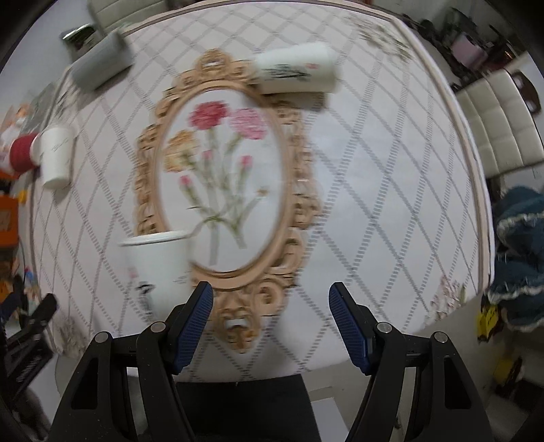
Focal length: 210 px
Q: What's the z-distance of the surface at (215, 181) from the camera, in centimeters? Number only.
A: 16.0
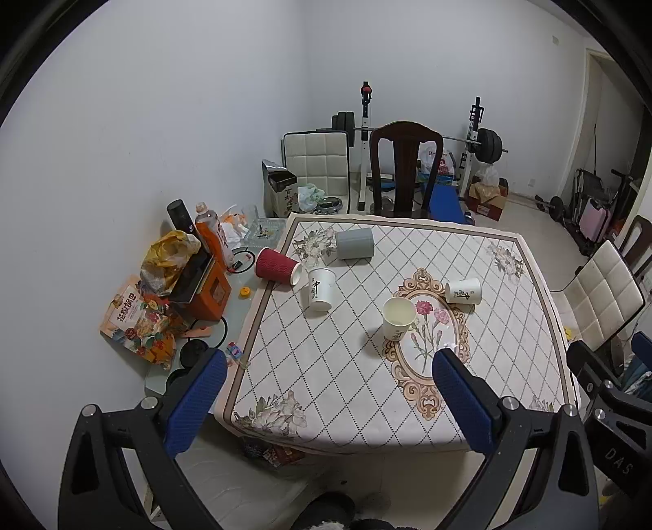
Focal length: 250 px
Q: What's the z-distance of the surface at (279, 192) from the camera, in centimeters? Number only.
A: 114.4
